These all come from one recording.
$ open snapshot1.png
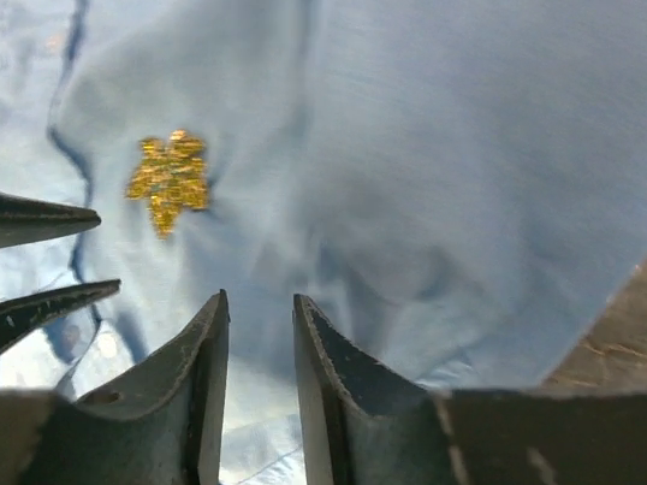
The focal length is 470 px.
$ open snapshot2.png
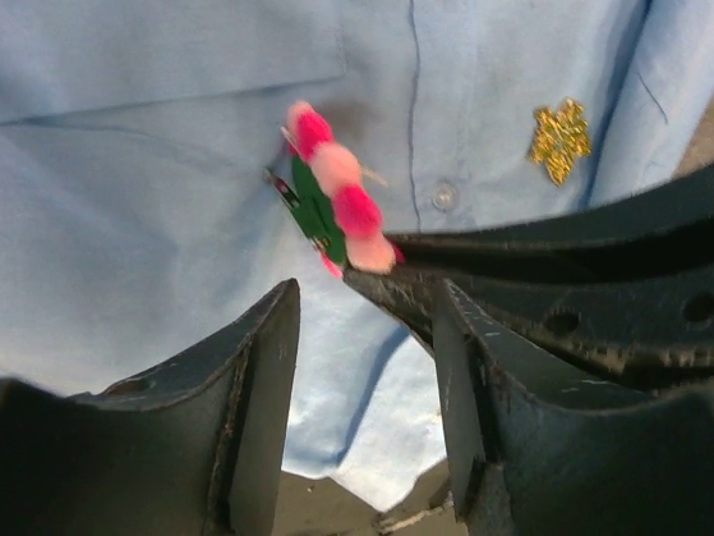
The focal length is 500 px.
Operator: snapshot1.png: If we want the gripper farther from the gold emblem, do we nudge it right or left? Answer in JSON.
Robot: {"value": "right"}
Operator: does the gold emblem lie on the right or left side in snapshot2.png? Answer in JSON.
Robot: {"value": "right"}
